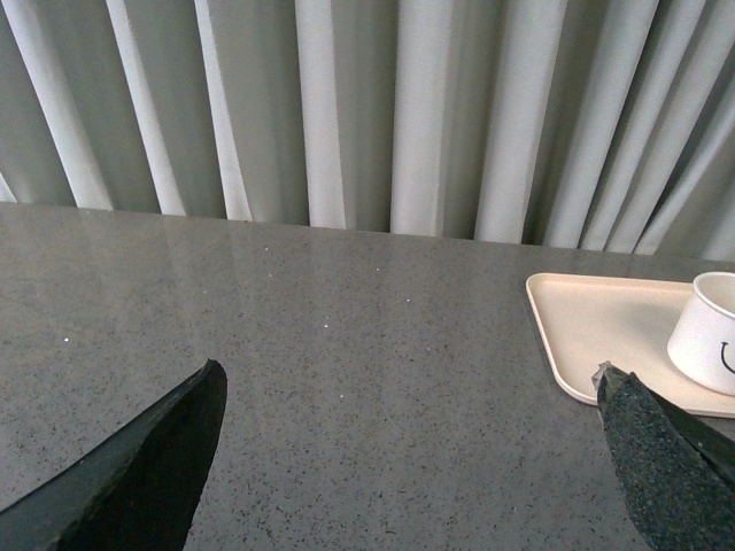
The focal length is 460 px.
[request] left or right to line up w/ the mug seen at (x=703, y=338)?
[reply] right
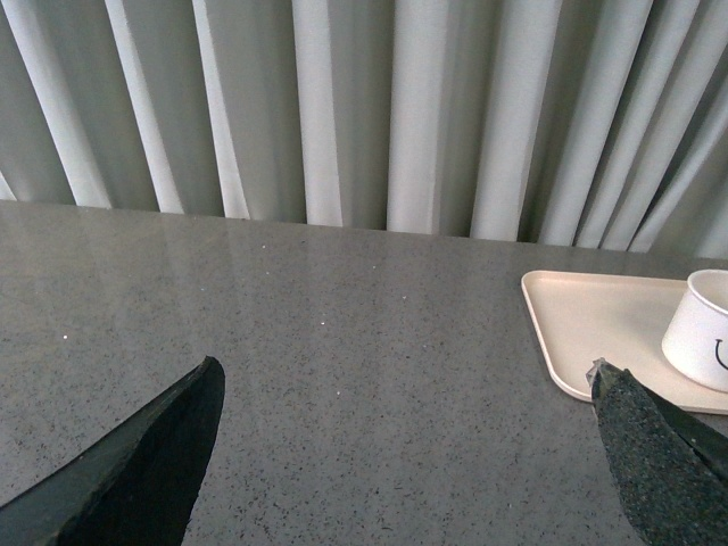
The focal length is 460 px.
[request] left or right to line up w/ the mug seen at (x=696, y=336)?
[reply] right
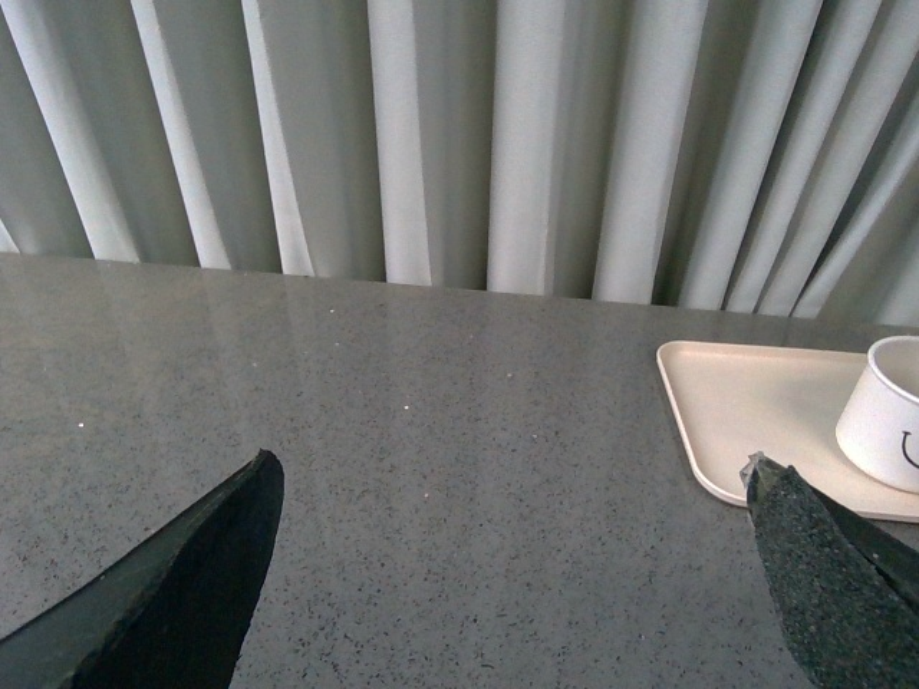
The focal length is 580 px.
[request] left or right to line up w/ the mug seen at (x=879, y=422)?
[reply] right
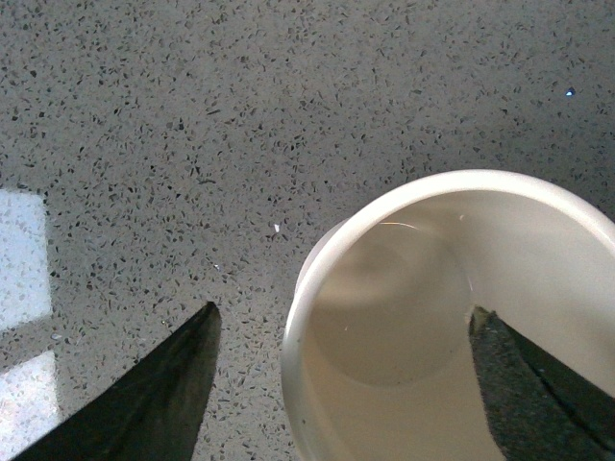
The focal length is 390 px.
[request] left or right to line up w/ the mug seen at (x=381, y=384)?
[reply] right
